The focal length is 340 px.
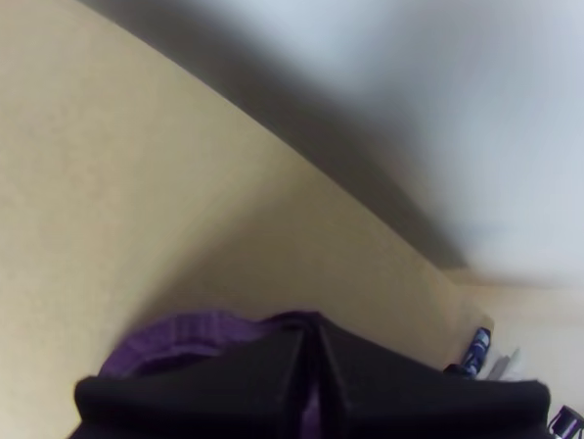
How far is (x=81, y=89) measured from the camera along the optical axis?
0.592ft

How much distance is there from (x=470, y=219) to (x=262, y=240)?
585 mm

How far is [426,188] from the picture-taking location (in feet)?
2.048

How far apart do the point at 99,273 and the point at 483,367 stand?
0.745 meters

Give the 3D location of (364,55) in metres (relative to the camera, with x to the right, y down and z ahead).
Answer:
(0.086, -0.203, 0.375)

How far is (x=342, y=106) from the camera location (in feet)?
1.562

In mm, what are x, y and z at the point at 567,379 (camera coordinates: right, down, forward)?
(1514, 854, 1231)

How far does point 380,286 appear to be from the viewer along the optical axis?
0.399 meters

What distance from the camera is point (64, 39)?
0.548 ft

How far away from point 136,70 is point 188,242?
0.434 feet

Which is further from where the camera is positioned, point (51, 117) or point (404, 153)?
point (404, 153)

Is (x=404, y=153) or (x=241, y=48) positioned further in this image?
(x=404, y=153)

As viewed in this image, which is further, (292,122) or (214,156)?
(292,122)

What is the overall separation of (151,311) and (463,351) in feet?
2.216

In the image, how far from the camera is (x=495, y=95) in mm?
348

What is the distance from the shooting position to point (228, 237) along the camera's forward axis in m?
0.258

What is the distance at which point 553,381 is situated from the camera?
128.6cm
